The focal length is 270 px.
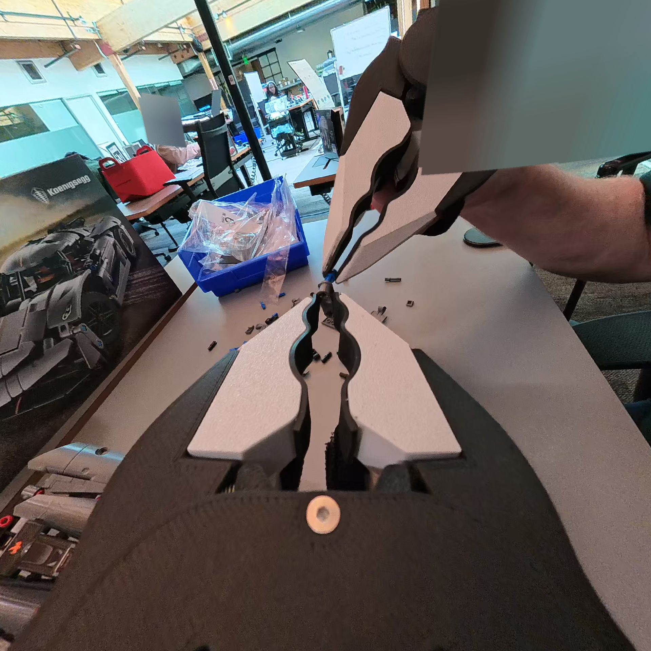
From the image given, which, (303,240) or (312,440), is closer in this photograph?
(312,440)

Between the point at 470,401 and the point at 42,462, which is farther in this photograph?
the point at 42,462

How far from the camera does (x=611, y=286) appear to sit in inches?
51.06

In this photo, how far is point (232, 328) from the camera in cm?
43.5

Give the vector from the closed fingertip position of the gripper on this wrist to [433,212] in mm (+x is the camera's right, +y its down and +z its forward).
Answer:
(57, -44, -7)

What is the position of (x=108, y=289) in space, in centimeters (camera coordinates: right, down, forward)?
(-34.4, -5.7, 43.2)

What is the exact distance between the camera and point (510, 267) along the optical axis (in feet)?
1.202

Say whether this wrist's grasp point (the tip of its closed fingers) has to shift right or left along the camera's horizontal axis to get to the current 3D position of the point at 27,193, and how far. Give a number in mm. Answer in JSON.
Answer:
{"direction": "left", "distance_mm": 376}

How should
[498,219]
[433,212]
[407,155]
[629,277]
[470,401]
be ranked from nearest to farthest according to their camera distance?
1. [470,401]
2. [433,212]
3. [407,155]
4. [498,219]
5. [629,277]

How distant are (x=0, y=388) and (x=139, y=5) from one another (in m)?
7.842

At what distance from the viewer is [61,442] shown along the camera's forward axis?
351 mm

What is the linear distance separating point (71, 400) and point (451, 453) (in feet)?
1.667

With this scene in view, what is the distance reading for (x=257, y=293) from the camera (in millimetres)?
492

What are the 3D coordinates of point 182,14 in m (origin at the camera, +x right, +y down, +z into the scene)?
(-2.555, -5.543, 4.872)

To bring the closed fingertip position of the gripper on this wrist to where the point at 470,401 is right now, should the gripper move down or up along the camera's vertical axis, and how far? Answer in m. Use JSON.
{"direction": "down", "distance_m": 0.037}

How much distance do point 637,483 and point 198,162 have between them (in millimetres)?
3277

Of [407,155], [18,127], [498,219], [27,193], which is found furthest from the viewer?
[18,127]

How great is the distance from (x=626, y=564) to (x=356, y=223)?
254 mm

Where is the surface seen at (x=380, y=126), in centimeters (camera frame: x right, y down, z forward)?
(3.0, -10.8, 14.8)

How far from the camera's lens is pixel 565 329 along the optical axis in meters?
0.278

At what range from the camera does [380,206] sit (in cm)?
20.9

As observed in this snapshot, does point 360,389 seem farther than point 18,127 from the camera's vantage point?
No

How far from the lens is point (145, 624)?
0.038 m

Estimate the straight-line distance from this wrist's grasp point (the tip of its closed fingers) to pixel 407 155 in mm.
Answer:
105

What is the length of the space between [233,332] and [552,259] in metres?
0.418

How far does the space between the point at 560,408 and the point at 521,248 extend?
0.166 meters

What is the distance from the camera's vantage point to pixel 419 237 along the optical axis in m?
0.482
